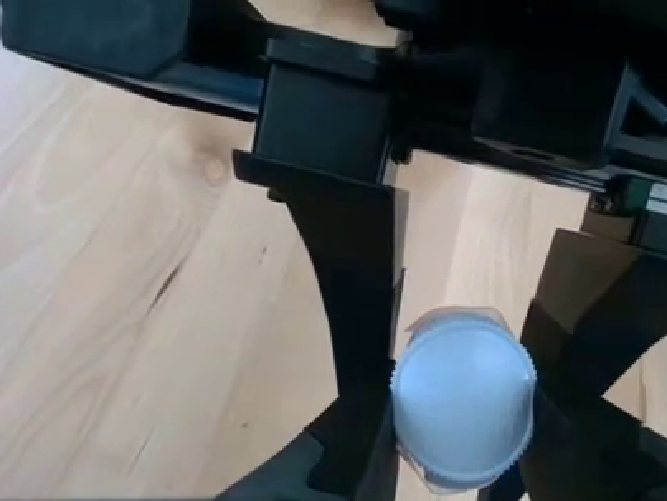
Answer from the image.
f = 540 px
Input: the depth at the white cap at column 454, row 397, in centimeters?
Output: Maybe 9.0 centimeters.
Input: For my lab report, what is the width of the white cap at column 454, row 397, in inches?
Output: About 1.0 inches.
